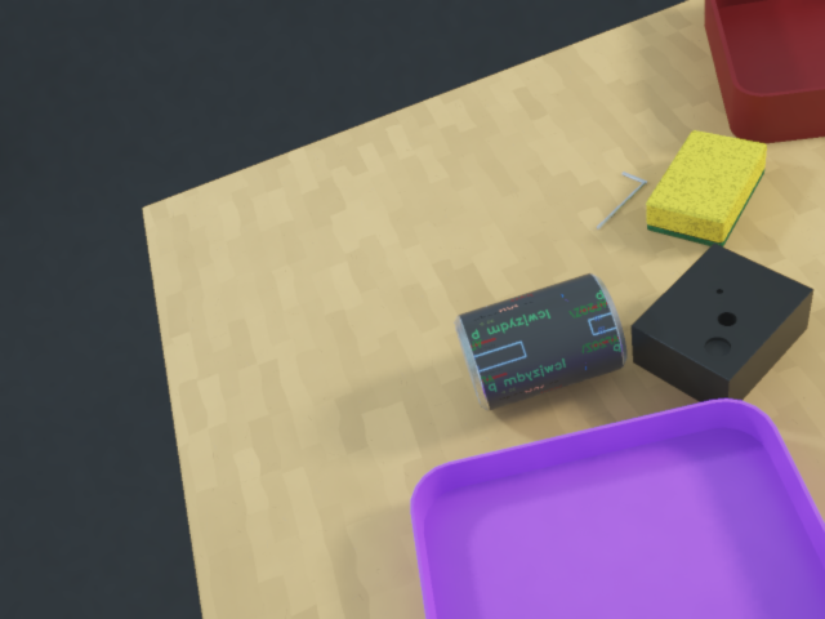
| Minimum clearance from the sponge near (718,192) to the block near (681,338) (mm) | 36 |
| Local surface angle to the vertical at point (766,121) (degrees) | 0 |
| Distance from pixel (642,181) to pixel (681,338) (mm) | 218 |
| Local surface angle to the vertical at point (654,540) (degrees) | 90 |
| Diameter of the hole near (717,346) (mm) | 17 |
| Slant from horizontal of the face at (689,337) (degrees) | 0 |
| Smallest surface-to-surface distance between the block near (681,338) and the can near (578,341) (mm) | 9 |
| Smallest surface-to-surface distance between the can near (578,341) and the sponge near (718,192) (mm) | 105 |
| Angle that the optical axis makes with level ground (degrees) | 47 |
